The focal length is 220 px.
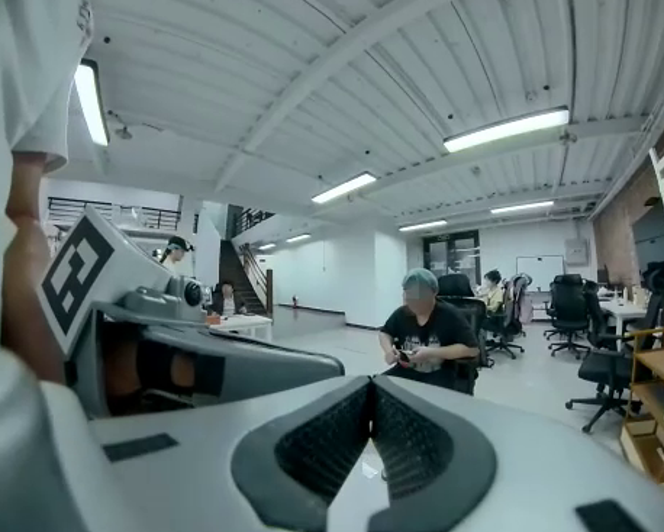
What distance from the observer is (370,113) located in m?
2.039

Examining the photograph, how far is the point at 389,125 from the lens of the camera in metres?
2.188

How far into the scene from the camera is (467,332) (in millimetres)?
1049

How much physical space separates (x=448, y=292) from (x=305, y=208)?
13.183 feet

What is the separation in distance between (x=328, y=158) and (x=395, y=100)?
1.377 m

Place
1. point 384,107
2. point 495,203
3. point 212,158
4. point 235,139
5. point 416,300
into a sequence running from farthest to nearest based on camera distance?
1. point 495,203
2. point 212,158
3. point 235,139
4. point 384,107
5. point 416,300

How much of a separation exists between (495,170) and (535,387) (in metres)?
3.143

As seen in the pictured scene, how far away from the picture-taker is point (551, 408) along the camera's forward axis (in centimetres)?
107.5

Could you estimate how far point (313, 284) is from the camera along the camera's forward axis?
19.995 ft

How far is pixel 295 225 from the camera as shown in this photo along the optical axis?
5857 mm

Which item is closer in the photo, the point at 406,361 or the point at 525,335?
the point at 406,361

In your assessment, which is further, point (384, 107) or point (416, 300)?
point (384, 107)

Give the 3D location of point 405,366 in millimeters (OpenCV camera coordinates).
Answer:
(447, 640, 1249)

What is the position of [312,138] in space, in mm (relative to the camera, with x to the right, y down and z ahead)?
(-286, -1588, 2549)

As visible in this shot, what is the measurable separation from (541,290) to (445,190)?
3.259 meters

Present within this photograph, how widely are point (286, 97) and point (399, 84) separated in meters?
1.024

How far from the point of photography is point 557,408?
3.420ft

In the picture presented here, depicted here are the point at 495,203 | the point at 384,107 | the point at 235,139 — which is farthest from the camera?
the point at 495,203

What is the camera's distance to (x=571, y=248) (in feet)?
10.070

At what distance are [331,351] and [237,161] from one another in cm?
321.6

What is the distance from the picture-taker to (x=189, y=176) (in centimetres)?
340.6

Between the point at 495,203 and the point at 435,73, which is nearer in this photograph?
the point at 435,73

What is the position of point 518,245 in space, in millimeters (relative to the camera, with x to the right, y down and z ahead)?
(4202, -500, 3855)
